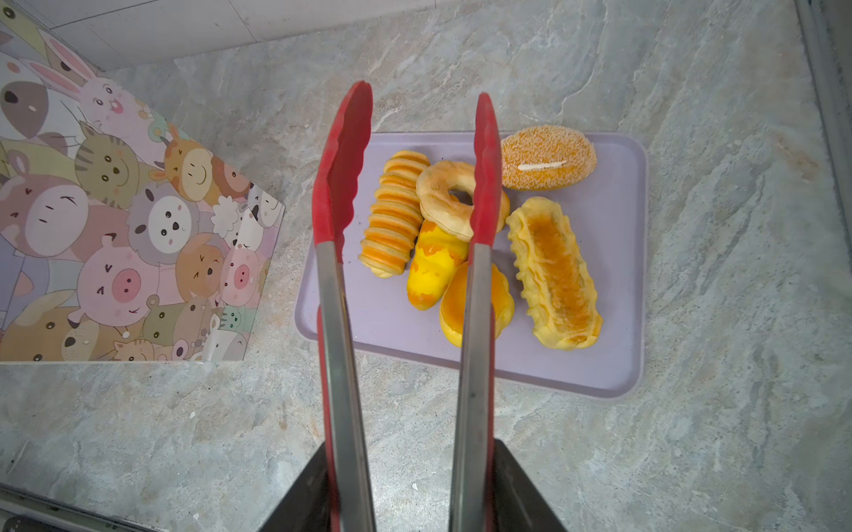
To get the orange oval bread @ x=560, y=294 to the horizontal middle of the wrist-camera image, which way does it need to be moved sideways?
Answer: left
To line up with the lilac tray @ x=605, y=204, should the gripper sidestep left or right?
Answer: right
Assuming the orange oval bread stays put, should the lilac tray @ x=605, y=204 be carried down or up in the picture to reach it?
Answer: down
